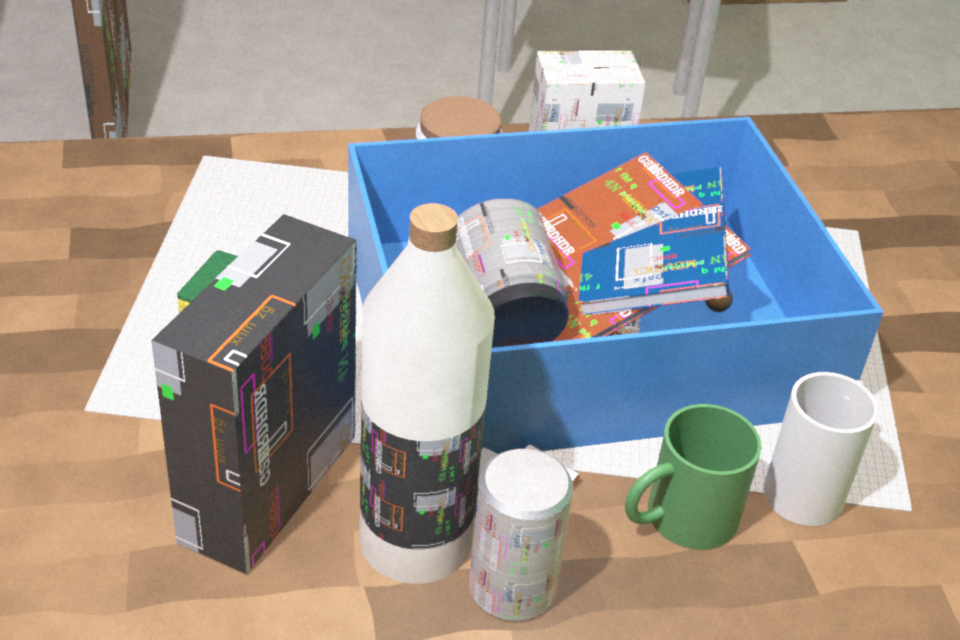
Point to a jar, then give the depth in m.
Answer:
(514, 270), 1.075 m

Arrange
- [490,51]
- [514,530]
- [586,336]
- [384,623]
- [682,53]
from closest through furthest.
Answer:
[514,530]
[384,623]
[586,336]
[490,51]
[682,53]

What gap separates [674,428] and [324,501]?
284mm

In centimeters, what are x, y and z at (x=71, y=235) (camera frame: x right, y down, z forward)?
(-39.8, -8.2, 129.1)

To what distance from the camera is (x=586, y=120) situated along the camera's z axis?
4.224 ft

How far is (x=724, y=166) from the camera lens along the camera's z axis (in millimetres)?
1340

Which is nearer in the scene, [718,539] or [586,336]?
[718,539]

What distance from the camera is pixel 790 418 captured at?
102.9 cm

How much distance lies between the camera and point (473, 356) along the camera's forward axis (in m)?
0.866

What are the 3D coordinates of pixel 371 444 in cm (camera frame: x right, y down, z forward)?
(-7.6, 8.7, 92.7)

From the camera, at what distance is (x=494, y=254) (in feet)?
3.569

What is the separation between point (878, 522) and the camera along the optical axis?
108.0 centimetres

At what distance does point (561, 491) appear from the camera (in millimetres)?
918

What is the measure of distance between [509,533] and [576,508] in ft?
0.541

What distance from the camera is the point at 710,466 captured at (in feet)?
3.547

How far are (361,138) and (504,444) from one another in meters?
0.493

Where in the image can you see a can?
(519, 533)

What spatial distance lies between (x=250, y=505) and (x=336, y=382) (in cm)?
12.5

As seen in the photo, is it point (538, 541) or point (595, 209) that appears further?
point (595, 209)
